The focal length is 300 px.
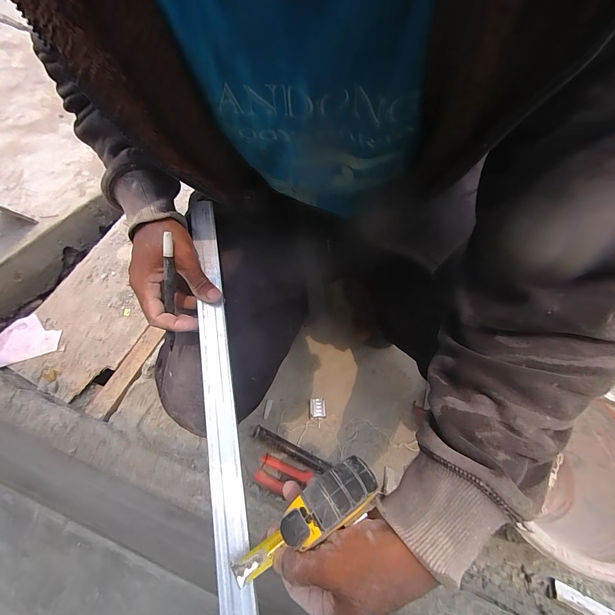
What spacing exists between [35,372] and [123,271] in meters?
0.259

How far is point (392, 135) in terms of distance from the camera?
0.229m

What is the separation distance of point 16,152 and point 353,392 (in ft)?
3.395

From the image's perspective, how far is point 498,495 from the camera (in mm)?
185

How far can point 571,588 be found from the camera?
459mm

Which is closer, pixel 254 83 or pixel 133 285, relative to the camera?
pixel 254 83

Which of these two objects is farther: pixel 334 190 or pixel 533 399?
pixel 334 190

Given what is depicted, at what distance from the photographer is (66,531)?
0.273 metres

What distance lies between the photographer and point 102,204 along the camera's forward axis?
0.752 m

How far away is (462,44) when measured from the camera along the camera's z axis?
15.5cm

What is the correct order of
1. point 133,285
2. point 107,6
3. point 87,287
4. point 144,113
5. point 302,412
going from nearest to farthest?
point 107,6
point 144,113
point 133,285
point 302,412
point 87,287

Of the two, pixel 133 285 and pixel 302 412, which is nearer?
pixel 133 285

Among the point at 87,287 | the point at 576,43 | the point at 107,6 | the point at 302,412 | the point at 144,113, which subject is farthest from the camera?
the point at 87,287

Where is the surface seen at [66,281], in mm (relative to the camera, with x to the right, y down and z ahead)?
(-542, -58, 690)

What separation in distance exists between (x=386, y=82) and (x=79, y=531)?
439 mm

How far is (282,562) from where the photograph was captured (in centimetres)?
22.7

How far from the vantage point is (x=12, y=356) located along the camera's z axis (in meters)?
0.610

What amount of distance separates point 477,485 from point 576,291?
0.461 ft

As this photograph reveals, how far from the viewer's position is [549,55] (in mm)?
148

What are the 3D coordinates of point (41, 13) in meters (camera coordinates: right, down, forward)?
(-0.158, -0.174, 0.183)

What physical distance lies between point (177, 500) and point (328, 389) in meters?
0.304

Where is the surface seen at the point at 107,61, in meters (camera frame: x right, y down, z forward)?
(-0.133, -0.164, 0.206)

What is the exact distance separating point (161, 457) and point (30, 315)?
45.0 cm
